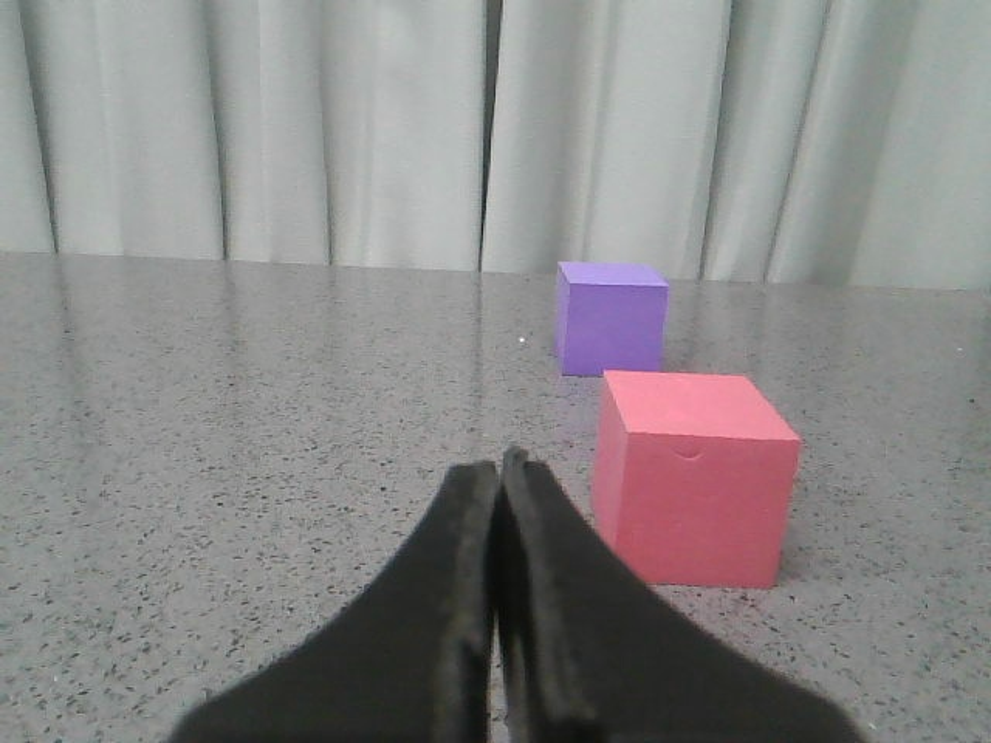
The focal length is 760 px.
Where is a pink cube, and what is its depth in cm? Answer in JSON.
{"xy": [697, 457], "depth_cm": 26.1}
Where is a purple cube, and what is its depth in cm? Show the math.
Pixel: (610, 302)
Endpoints: (558, 318), (663, 321)
Apparent size = √((663 − 558)² + (321 − 318)²) = 105 px
Actual size ≈ 6.4 cm
Depth = focal length × actual size ÷ apparent size = 760 × 6.4 ÷ 105 = 46.3 cm
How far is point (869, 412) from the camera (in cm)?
44.1
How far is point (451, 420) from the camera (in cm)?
40.4
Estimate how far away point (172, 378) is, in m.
0.444
